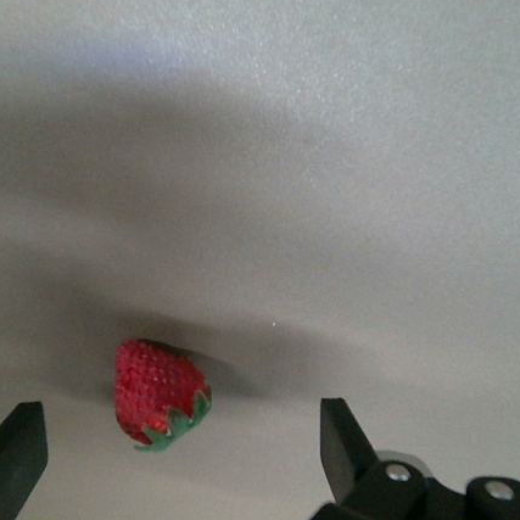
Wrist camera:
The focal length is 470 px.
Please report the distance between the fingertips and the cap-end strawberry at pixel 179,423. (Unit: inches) 0.2
